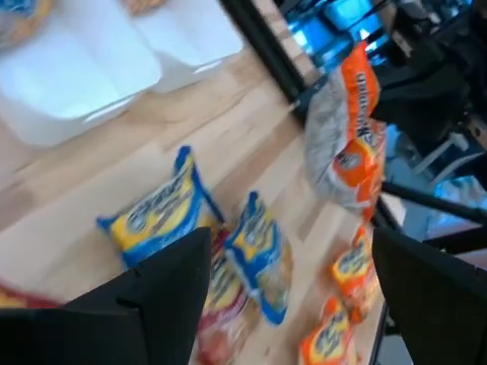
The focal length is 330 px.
Quick one: gripper-relative move to the orange packet near (328, 349), all three components, in cm? Answer in a sentence. 8.0 cm right, 31.4 cm down and 25.4 cm forward to get there.
Could you estimate how far the blue packet near (177, 209) is from the fingertips of the gripper, in cm? Tell me briefly. Around 25.3 cm, I'd say.
